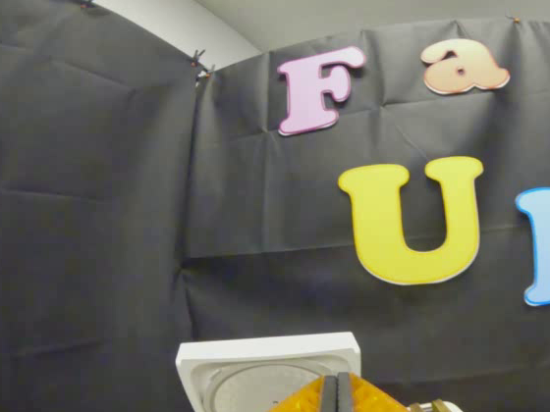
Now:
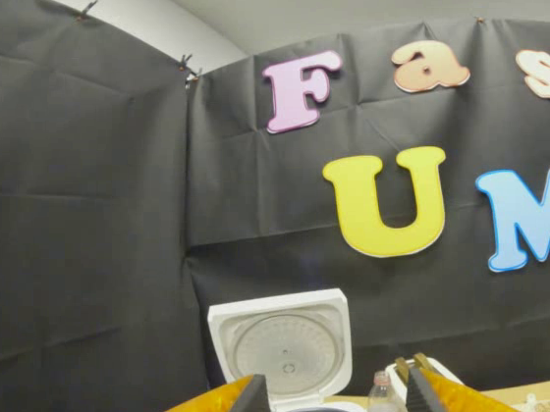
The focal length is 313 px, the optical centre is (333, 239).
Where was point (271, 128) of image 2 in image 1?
[283, 129]
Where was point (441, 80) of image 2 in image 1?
[477, 82]
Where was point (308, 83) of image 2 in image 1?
[327, 81]
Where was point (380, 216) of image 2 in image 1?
[403, 236]
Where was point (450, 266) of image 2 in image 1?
[481, 297]
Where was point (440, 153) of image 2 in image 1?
[476, 165]
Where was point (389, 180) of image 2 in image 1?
[416, 193]
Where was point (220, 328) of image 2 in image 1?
[195, 368]
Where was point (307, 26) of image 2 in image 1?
[328, 23]
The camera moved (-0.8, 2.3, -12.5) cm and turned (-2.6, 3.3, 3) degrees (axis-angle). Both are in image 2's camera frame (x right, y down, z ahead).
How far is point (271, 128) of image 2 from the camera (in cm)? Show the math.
Match in image 1: (283, 129)
Lens distortion: too large to triangulate
Depth by eye ≈ 95.7 cm
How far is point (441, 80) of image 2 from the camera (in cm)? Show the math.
Match in image 1: (477, 82)
Lens distortion: too large to triangulate
Depth by eye ≈ 81.0 cm
